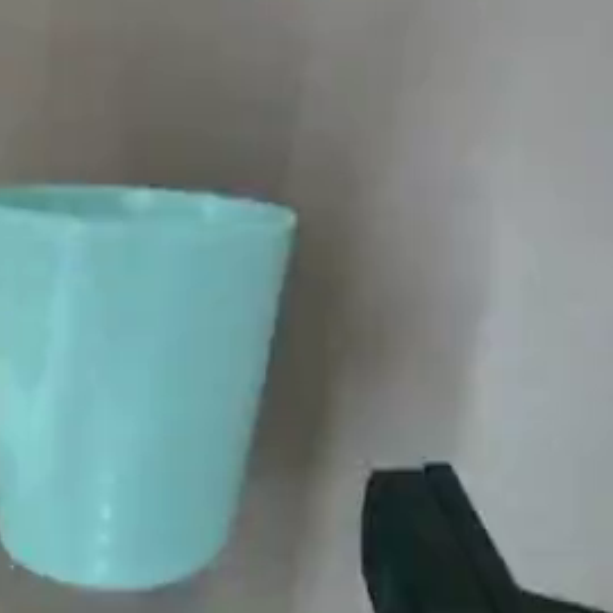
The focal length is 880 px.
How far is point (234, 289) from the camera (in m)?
0.183
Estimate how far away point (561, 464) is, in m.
0.227
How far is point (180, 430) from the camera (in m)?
0.185
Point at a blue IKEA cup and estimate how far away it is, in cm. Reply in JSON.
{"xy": [123, 298], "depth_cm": 17.5}
